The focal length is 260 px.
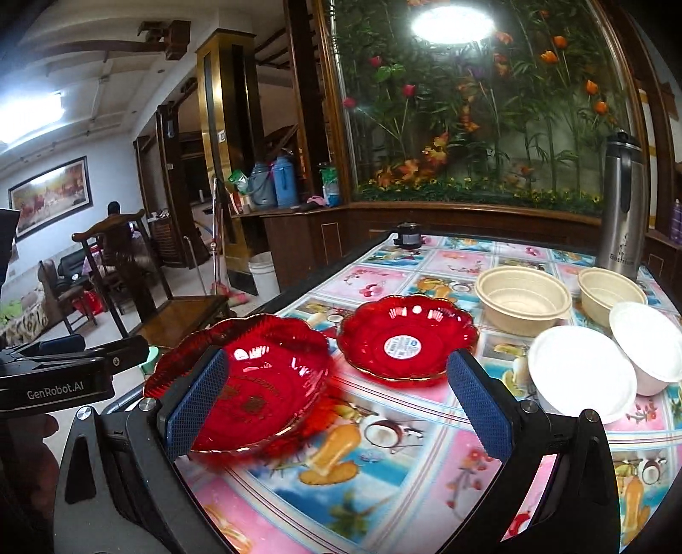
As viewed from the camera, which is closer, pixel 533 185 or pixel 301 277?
pixel 533 185

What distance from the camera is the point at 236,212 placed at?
188.6cm

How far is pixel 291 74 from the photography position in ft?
4.28

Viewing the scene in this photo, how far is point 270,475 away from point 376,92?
62.81 inches

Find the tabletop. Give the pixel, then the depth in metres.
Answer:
(426, 477), 0.145 metres

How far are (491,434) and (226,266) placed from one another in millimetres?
2455

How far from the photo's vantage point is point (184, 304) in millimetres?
1063

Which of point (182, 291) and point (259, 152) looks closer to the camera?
point (259, 152)

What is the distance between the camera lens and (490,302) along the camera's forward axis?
0.27 metres

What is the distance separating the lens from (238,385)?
0.25m

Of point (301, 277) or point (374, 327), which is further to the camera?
point (301, 277)

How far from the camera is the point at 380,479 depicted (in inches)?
5.99

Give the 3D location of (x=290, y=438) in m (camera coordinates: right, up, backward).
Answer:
(-0.041, -0.139, -0.197)

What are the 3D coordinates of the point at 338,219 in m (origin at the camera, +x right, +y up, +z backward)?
(0.005, 0.354, -1.541)

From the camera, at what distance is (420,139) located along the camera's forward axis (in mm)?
1187

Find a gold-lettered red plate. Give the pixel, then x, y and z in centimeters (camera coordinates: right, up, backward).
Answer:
(247, 384), at (-9.7, -11.3, -25.7)

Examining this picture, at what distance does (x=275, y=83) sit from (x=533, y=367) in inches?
171.61

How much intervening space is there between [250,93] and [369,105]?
49.78 inches

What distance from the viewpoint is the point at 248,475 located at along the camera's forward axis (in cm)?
16.0

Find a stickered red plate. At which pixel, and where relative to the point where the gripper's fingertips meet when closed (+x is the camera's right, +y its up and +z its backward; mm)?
(405, 337), offset (82, -35, -180)
